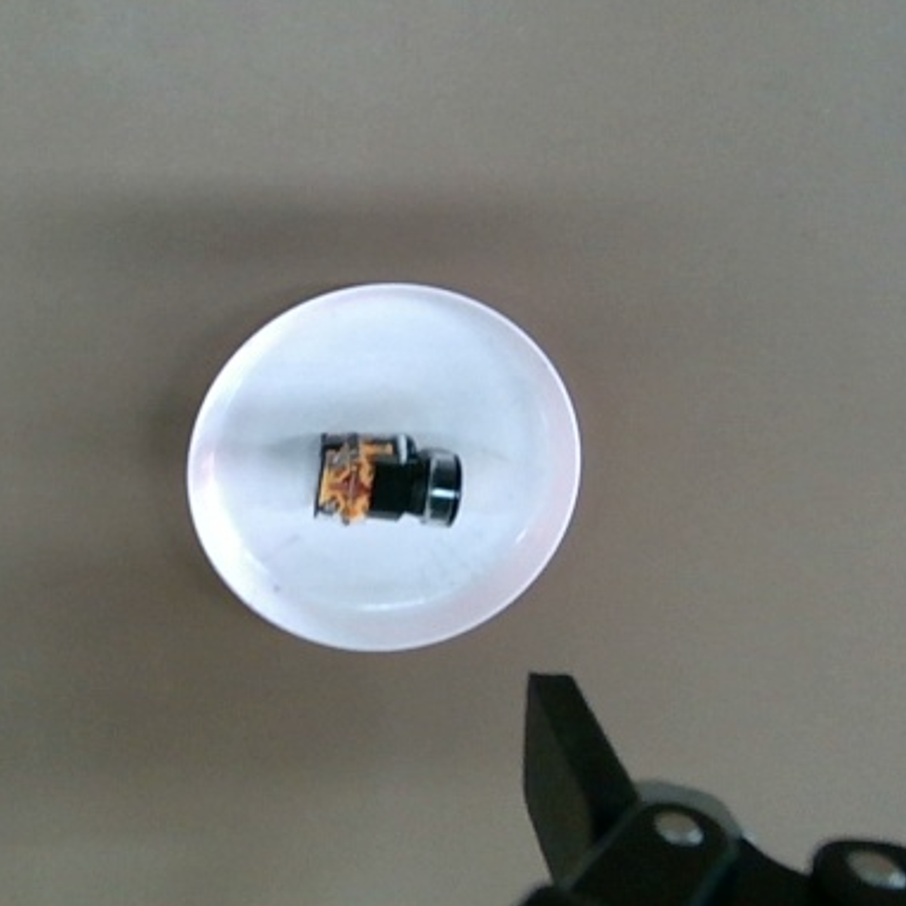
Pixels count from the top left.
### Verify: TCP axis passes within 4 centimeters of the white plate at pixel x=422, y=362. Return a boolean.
false

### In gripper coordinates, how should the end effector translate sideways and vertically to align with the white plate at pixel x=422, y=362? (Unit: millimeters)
Go 59 millimeters right and 27 millimeters up.

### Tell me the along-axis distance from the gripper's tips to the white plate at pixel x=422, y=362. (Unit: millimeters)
275 millimeters more.

